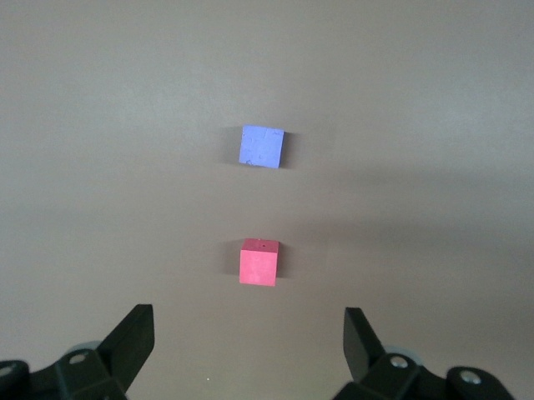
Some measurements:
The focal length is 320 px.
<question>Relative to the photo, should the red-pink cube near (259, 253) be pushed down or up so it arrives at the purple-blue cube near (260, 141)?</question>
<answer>Up.</answer>
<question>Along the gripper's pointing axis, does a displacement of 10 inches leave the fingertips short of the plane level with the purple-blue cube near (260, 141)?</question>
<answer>Yes.</answer>
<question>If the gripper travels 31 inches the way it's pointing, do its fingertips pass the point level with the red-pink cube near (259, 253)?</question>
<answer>Yes.</answer>
